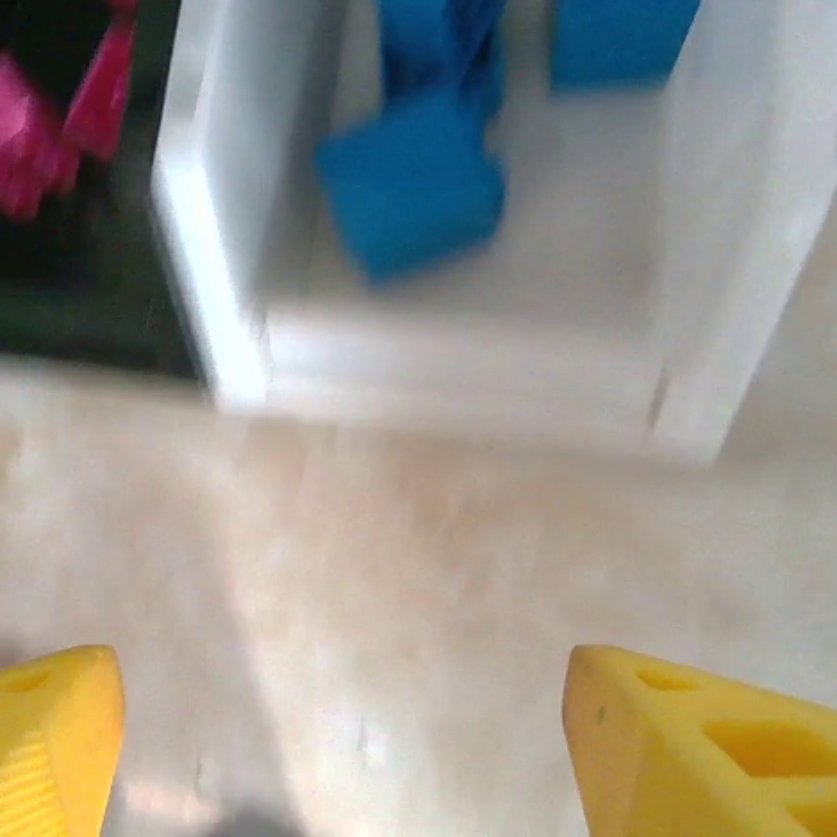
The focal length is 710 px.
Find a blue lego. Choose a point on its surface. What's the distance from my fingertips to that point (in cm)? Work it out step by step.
Where the fingertips would meet: pixel (344, 681), depth ≈ 9.3 cm
Blue lego: pixel (618, 29), depth ≈ 16.8 cm
Forward = object depth - fingertip depth = 16.8 - 9.3 = 7.5 cm
Right of the fingertips ≈ 6.7 cm
Down from the fingertips ≈ -12.9 cm
Total distance = √(forward² + right² + down²) = √(7.5² + 6.7² + (-12.9)²) = 16.4 cm
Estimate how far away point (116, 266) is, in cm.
22.5
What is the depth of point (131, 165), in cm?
14.2
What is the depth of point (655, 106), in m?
0.193
